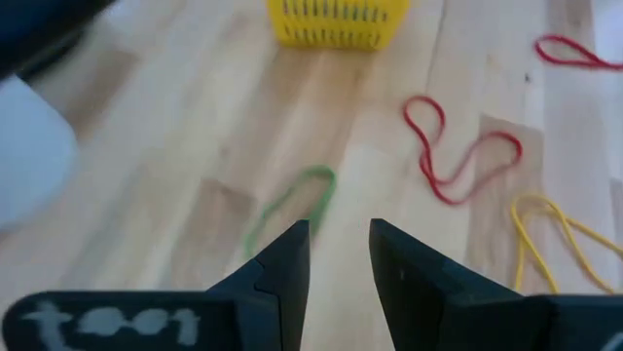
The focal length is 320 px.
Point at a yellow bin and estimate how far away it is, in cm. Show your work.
Pixel: (329, 23)
Edge pixels: (273, 24), (398, 24)
Size in pixels = 398 - 273 = 125 px
Real size ≈ 9.5 cm
Depth = focal length × real size / size in pixels = 320 × 9.5 / 125 = 24.3 cm
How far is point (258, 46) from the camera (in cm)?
25.9
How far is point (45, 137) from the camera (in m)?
0.187
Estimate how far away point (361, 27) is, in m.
0.236
